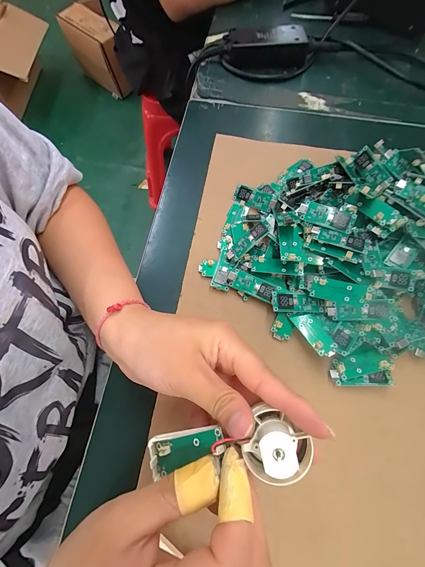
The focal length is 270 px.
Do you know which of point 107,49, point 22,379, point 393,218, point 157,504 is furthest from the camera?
point 107,49

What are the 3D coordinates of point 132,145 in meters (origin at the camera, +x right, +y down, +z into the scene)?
(-0.433, -0.750, 1.449)

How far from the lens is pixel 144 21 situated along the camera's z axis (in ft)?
1.89

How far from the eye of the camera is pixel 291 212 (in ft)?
0.86

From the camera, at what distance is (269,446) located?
13.7 centimetres

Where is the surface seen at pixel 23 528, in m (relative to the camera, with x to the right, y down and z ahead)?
(-0.161, 0.209, 0.228)

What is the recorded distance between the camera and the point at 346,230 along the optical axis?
0.819 ft

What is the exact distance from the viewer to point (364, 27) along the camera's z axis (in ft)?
1.48

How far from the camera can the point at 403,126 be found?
374 millimetres

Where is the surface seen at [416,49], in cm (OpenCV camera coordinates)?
(32.1, -36.9, 42.1)

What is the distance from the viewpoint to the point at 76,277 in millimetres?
223

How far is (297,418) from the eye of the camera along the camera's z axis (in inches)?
5.50

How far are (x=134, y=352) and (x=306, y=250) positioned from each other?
0.18 metres

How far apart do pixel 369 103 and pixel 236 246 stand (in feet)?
1.02

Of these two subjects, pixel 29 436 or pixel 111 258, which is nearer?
pixel 29 436

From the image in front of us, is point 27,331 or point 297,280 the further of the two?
point 297,280

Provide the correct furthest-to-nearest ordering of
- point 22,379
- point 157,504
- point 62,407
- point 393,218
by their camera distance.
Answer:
point 393,218 → point 62,407 → point 22,379 → point 157,504

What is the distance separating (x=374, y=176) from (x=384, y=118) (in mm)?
176

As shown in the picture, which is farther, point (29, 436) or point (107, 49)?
point (107, 49)

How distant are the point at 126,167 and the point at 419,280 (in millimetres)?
1266

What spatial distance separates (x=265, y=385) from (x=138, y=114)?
1.58m

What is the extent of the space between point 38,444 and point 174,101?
0.80 metres

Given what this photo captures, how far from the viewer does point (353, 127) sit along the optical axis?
37.6 cm
